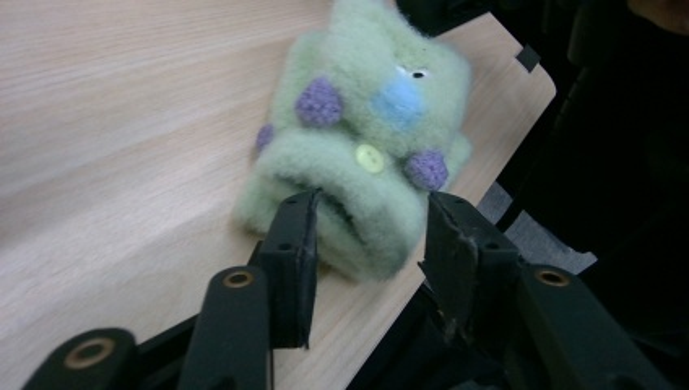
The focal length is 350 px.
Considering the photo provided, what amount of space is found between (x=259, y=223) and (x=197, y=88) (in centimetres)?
6.6

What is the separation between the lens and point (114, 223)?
4.22 inches

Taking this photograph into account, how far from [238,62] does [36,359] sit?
130 mm

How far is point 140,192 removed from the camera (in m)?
0.12

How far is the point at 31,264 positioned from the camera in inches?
3.66

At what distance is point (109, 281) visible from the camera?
0.10 metres

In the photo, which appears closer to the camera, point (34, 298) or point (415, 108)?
point (34, 298)

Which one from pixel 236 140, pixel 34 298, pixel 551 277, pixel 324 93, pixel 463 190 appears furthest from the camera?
pixel 463 190

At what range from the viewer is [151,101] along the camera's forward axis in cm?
13.2

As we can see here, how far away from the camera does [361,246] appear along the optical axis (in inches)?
4.76

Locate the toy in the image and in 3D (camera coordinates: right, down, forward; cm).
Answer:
(366, 138), at (0.8, -2.0, 12.6)

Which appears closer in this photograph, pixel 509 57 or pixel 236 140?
pixel 236 140

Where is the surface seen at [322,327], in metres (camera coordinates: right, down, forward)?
(-0.008, 0.046, 0.123)

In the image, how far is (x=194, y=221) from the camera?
11.9 cm

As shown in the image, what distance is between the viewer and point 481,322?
0.08 meters

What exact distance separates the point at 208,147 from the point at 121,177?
3.2 centimetres

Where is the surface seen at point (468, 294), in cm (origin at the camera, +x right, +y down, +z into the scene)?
(2.7, 2.1, 7.6)

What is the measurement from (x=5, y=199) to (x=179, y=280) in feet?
0.17
